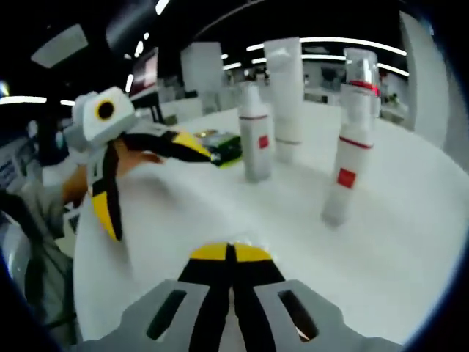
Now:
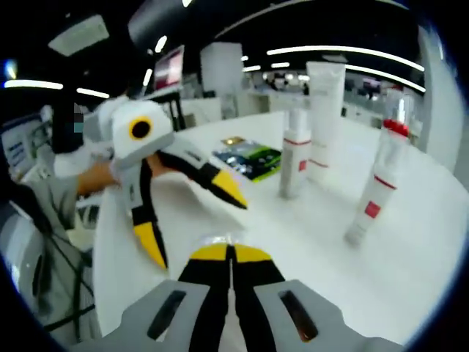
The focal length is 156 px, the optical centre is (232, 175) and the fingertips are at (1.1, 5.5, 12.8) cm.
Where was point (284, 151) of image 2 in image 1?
[242, 130]
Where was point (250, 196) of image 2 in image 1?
[216, 182]
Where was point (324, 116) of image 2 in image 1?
[283, 92]
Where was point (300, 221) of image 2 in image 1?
[271, 202]
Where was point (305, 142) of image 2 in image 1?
[262, 117]
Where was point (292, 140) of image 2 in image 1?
[248, 116]
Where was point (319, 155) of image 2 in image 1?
[284, 132]
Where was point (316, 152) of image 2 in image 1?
[281, 130]
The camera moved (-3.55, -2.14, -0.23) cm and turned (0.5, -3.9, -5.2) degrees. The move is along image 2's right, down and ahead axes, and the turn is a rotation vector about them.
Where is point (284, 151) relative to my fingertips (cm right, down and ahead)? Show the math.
Match in image 1: (242, 130)
Lens distortion: too large to triangulate
Depth ~ 17.9 cm
Right of the camera ~ 6.3 cm
Down from the camera ~ -2.9 cm
Offset = (right, down, depth) - fingertips = (6.3, -2.9, 17.9) - (1.1, 5.5, 12.8) = (5.2, -8.4, 5.1) cm
Between the fingers? no
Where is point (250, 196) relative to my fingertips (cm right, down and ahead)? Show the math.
Match in image 1: (216, 182)
Lens distortion: small
Corrected for the turn = (216, 182) rotated by (-0.5, 3.9, 5.2) degrees = (226, 182)
Shift in x = 226 - 250 = -24 px
Pixels from centre = 226 - 232 = -6 px
Depth = (focal length * move right - pixels from centre * move ahead) / shift = (156 * (-3.55) - (-6) * (-0.23)) / (-24) = (-553.8 - 1.38) / (-24) = -555.18 / (-24) = 23.1 cm
Right of the camera ~ 2.8 cm
Down from the camera ~ 3.2 cm
Offset = (right, down, depth) - fingertips = (2.8, 3.2, 23.1) - (1.1, 5.5, 12.8) = (1.7, -2.3, 10.3) cm
Between the fingers? no
